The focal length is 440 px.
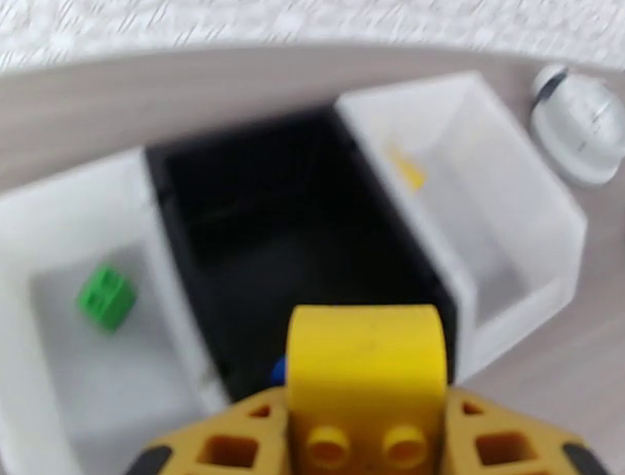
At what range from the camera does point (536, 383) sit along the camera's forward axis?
270 millimetres

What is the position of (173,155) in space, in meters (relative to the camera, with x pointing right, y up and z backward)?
(-0.074, 0.042, -0.218)

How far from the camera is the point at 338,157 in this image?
253mm

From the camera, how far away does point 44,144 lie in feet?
0.97

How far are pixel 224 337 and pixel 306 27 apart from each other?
35.1 centimetres

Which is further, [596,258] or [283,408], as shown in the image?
[596,258]

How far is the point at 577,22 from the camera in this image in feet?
1.47

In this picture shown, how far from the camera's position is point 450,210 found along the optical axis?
32.5 centimetres

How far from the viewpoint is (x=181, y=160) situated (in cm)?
22.4

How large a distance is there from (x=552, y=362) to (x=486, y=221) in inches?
4.96

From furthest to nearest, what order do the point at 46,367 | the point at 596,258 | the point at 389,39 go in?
the point at 389,39, the point at 596,258, the point at 46,367

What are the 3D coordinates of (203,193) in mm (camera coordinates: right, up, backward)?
(-67, 26, -260)

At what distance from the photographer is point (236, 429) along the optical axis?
7.4 centimetres

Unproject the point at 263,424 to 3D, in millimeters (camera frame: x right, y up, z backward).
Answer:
(-10, -35, -75)

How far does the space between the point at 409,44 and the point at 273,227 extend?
303 millimetres

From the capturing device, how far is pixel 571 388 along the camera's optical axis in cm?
26.9

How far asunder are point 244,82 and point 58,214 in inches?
8.24

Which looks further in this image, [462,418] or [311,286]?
[311,286]

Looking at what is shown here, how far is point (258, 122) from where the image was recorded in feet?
0.78

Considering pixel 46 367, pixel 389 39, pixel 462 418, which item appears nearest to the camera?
pixel 462 418

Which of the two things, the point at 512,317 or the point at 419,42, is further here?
the point at 419,42

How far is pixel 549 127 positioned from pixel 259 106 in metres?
0.28

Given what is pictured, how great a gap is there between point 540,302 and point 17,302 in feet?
1.10
